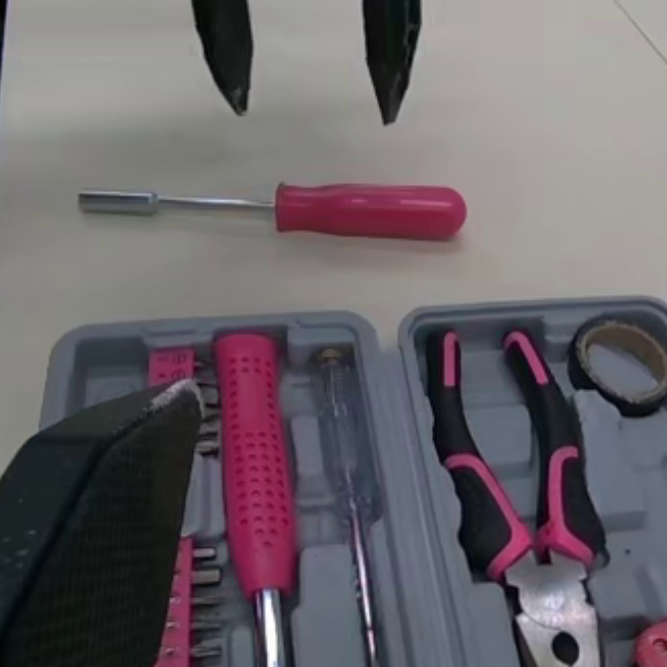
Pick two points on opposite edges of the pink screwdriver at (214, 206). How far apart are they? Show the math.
True size ≈ 17.5 cm
Endpoints: (80, 202), (465, 214)
Size in the image = √((465 − 80)² + (214 − 202)²) = 385 px
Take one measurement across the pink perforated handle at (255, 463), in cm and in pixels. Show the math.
True size ≈ 2.1 cm
Endpoints: (223, 467), (286, 461)
Size in the image = √((286 − 223)² + (467 − 461)²) = 63 px
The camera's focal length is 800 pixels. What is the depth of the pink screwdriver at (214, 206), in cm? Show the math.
Depth = focal length × true size ÷ size in the image = 800 × 17.5 ÷ 385 = 36.4 cm
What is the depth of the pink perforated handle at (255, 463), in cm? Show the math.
Depth = focal length × true size ÷ size in the image = 800 × 2.1 ÷ 63 = 26.7 cm
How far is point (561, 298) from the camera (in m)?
0.331
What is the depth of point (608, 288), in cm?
36.4
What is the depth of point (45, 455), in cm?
7.0
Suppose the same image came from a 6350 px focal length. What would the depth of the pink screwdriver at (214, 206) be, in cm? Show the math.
Depth = focal length × true size ÷ size in the image = 6350 × 17.5 ÷ 385 = 288.6 cm
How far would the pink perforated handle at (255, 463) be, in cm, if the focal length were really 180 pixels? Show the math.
Depth = focal length × true size ÷ size in the image = 180 × 2.1 ÷ 63 = 6.0 cm
